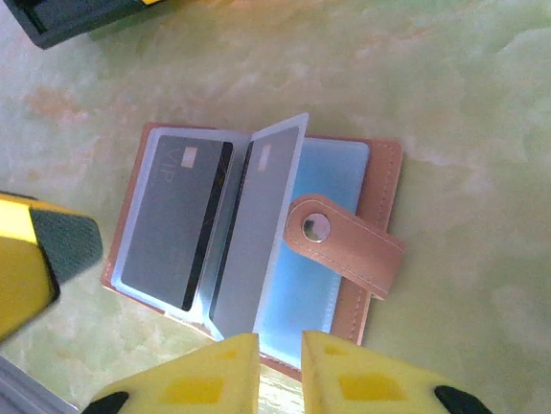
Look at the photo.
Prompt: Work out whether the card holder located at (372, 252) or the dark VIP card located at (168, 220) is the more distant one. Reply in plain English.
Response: Measured from the camera, the farther of the card holder located at (372, 252) and the dark VIP card located at (168, 220) is the dark VIP card.

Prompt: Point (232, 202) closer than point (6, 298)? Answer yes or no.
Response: no

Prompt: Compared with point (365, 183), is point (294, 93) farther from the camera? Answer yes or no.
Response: yes

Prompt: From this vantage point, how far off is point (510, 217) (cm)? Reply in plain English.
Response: From the lens, point (510, 217) is about 12.9 centimeters away.

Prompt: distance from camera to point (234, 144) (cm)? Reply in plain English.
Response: The estimated depth of point (234, 144) from the camera is 17.9 centimeters.

